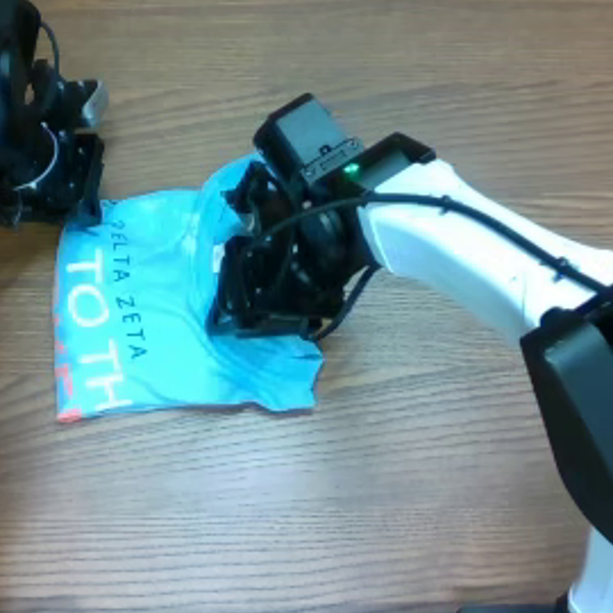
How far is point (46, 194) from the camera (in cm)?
83.7
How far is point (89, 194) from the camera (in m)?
0.831
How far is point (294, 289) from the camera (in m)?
0.783
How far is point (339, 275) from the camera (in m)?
0.777
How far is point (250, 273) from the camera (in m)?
0.792
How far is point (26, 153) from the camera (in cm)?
79.5
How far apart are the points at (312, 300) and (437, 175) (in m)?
0.194
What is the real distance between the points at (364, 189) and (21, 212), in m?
0.327
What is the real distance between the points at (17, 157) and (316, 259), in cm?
24.2
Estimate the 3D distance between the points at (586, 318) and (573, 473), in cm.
8.0
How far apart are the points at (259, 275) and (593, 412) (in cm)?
35.7
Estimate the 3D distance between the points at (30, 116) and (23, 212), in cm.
8.9
